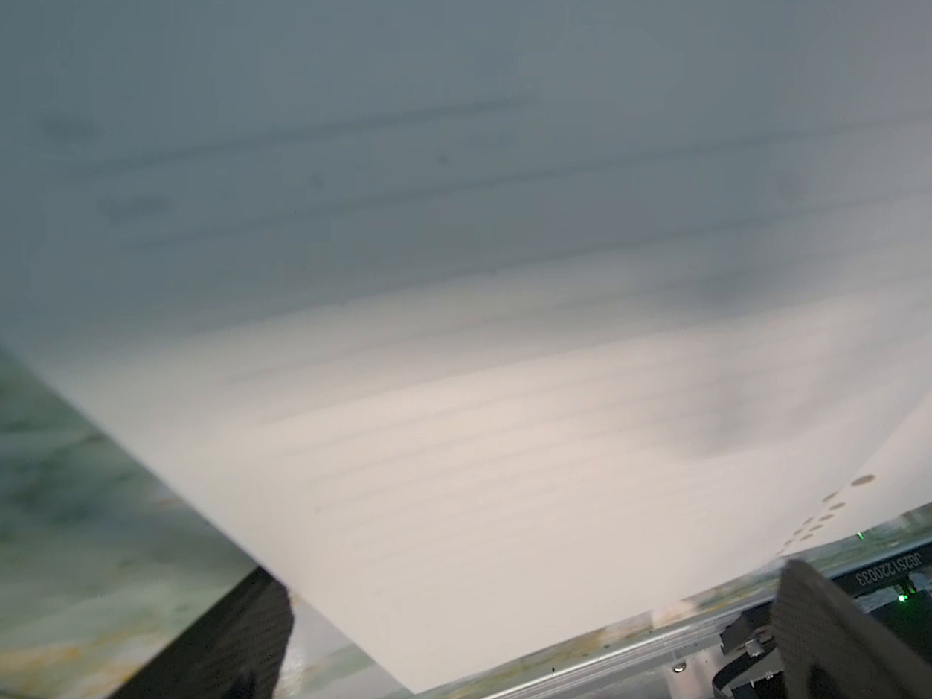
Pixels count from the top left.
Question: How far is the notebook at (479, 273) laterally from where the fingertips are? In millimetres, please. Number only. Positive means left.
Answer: +5

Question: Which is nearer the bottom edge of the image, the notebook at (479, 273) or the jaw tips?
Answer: the jaw tips

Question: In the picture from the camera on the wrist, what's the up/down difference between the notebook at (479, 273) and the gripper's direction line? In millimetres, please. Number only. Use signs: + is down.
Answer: -65

